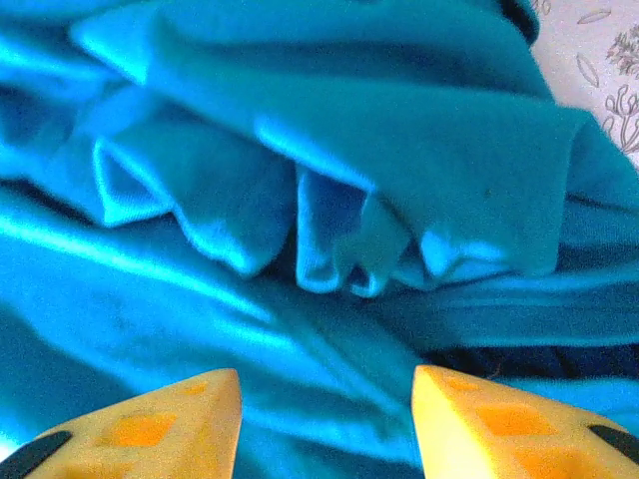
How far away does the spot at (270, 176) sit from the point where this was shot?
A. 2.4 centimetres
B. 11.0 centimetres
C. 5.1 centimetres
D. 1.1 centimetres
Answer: B
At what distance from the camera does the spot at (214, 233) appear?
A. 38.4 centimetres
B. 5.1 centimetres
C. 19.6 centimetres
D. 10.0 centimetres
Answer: D
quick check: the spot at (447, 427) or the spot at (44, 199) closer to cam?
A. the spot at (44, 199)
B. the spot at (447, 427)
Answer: B
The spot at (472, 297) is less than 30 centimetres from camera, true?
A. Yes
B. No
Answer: A
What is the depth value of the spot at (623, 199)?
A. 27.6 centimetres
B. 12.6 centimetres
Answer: B
